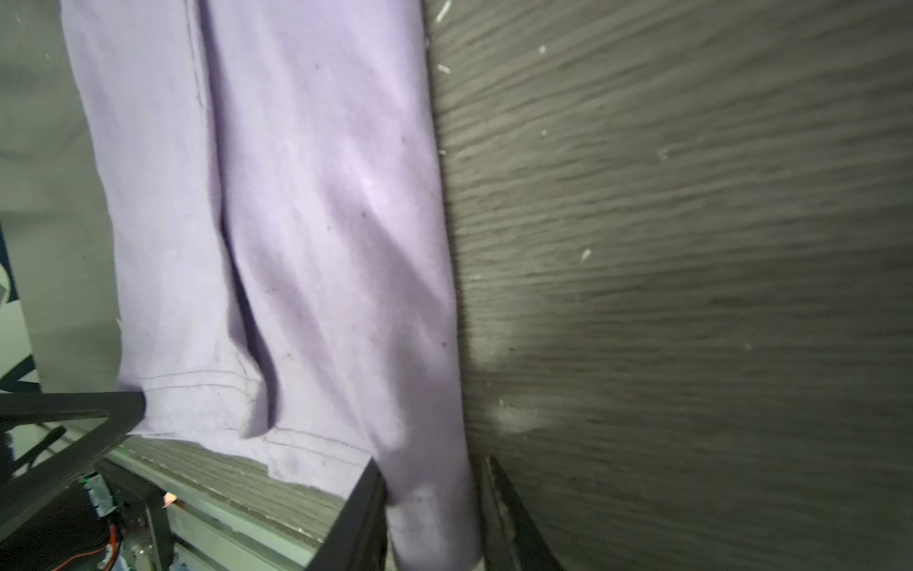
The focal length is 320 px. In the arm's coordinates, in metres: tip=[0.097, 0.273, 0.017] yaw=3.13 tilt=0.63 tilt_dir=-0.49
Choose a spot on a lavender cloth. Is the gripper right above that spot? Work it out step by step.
Lavender cloth: pixel (258, 110)
Spot straight below the gripper: (435, 471)
Error right in the picture ≈ -0.067 m
Error up in the picture ≈ 0.101 m
Picture right, in the arm's axes = (cos(yaw), sin(yaw)) = (cos(3.13), sin(3.13)) = (-1.000, 0.012)
Picture up, in the arm's axes = (-sin(yaw), cos(yaw)) = (-0.012, -1.000)
Move = error right × picture right + error up × picture up = -0.067 × (-1.000, 0.012) + 0.101 × (-0.012, -1.000) = (0.066, -0.102) m
New position = tip + move = (0.097, 0.273) + (0.066, -0.102) = (0.163, 0.171) m
Length of the move = √(0.066² + (-0.102)²) = 0.121 m
Lined up (within 0.02 m)? 0.121 ≥ 0.02, so no
